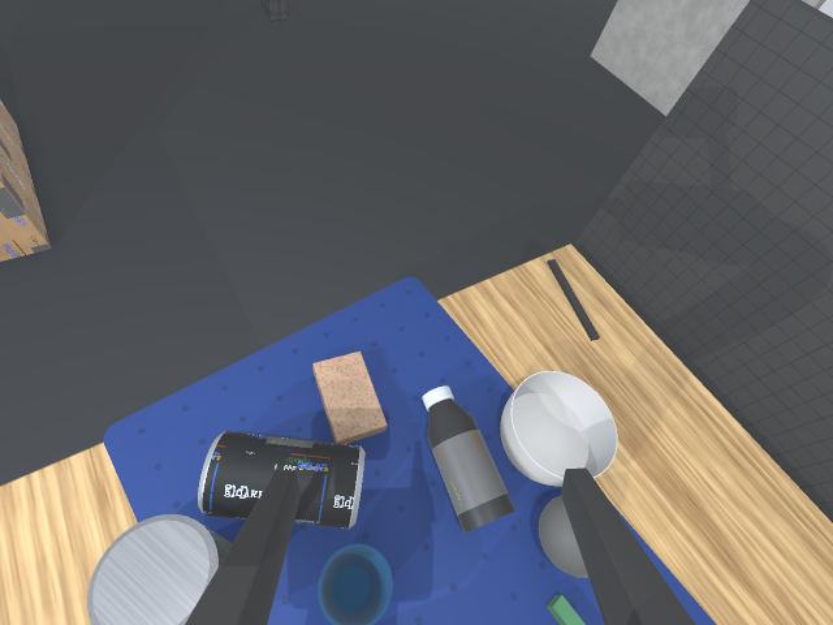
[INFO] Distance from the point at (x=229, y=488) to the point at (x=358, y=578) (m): 0.133
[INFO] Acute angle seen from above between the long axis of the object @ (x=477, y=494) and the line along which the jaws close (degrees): 69
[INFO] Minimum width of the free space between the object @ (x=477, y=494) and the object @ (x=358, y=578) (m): 0.077
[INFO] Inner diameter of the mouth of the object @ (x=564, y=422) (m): 0.108
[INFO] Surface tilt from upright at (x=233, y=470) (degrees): 82
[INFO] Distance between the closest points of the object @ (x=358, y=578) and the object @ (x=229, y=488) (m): 0.015
